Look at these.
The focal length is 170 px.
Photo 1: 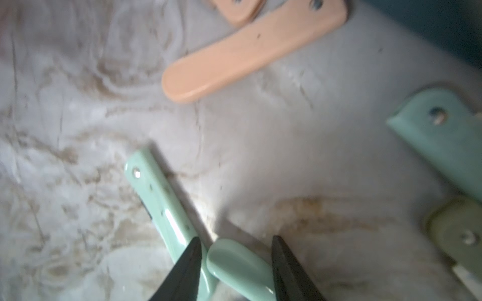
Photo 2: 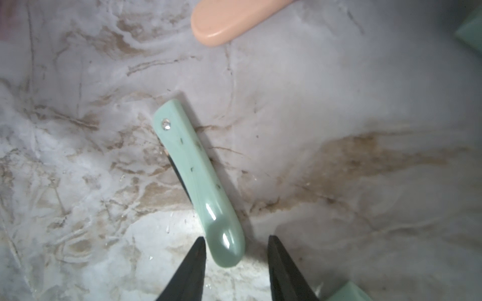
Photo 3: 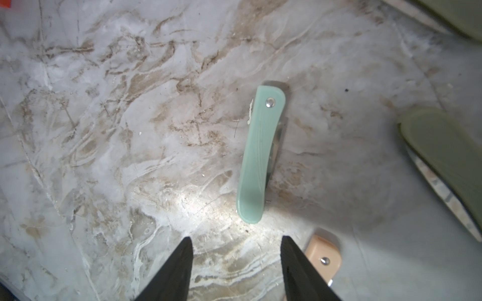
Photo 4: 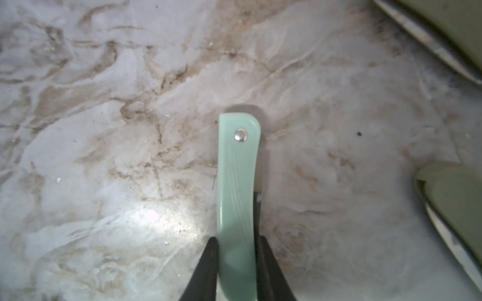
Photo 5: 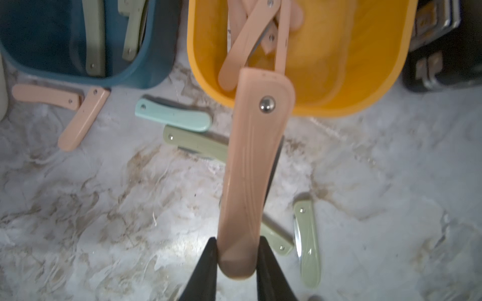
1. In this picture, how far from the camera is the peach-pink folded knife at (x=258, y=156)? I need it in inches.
2.6 inches
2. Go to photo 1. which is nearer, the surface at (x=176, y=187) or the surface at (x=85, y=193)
The surface at (x=176, y=187)
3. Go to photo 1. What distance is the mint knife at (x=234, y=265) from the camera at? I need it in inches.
3.8 inches
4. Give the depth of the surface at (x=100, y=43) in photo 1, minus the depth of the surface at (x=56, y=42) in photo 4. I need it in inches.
0.9 inches
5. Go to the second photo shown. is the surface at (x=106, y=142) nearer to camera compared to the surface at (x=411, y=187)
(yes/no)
No
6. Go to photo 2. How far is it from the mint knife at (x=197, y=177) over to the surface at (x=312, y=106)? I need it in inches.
2.8 inches
